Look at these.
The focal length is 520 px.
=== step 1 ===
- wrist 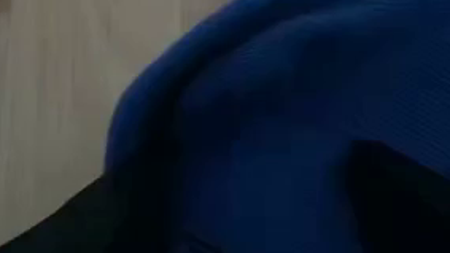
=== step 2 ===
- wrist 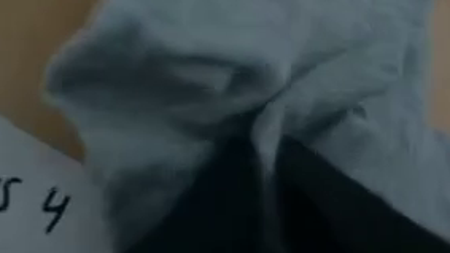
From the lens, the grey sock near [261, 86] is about 10 cm away.
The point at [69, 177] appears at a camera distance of 10 cm.
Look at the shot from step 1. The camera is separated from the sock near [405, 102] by 11 cm.
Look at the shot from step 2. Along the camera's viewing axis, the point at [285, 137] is 11 cm out.
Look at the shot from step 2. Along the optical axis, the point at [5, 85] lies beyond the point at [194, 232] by 3 cm.
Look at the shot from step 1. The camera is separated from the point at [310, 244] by 11 cm.
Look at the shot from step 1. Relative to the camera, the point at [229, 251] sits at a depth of 11 cm.
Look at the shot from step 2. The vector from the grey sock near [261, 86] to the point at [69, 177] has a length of 4 cm.
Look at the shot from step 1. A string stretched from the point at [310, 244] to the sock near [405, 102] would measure 4 cm.
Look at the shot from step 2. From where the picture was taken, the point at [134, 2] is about 10 cm away.
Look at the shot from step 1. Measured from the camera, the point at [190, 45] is 11 cm away.
